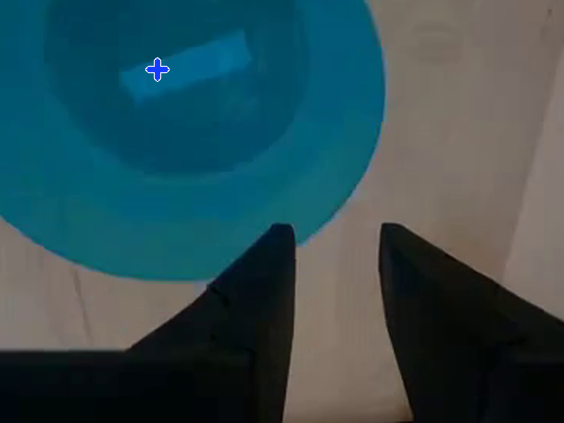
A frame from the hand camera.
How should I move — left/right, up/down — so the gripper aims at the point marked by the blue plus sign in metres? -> left 0.059; up 0.025
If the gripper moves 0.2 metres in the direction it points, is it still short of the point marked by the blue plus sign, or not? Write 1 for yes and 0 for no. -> 0
